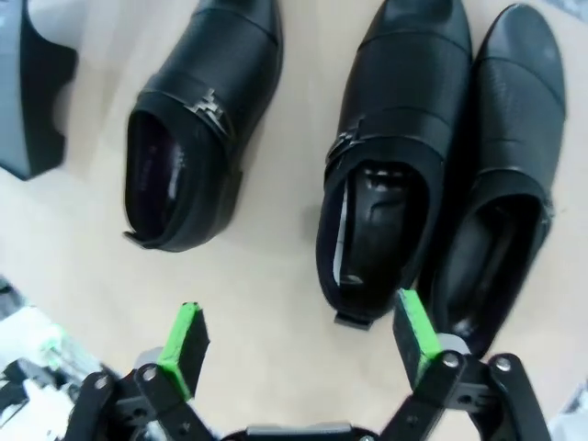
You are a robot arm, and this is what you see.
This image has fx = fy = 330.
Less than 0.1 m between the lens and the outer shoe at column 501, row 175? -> No.
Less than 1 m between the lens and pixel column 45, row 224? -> Yes.
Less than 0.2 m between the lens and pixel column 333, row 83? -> No.
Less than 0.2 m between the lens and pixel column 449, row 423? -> No.
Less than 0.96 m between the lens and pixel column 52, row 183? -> Yes.
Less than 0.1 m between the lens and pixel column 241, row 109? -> No.
